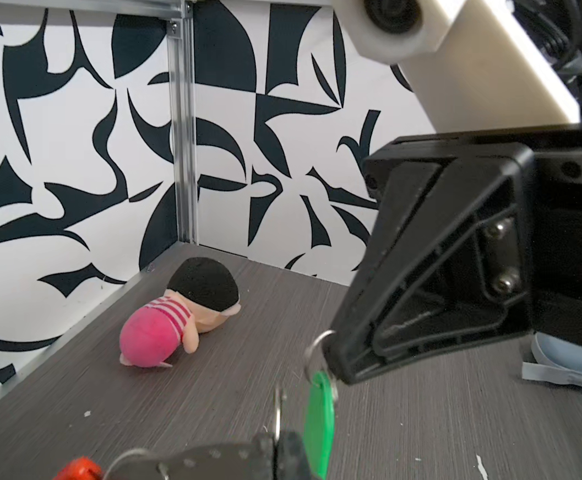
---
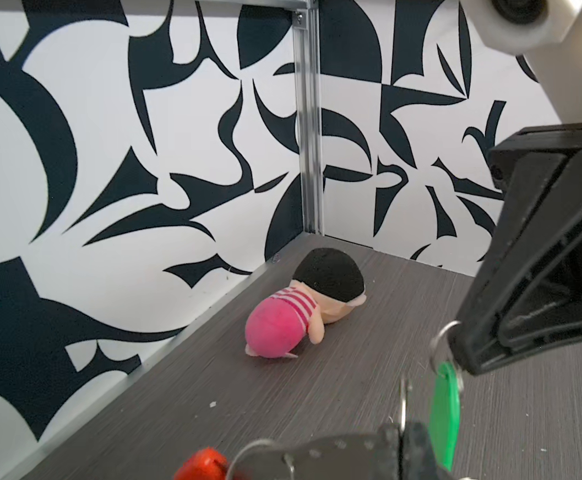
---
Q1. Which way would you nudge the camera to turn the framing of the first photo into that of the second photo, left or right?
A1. left

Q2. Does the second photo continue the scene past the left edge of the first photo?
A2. yes

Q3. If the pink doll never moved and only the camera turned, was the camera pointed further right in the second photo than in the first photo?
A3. no

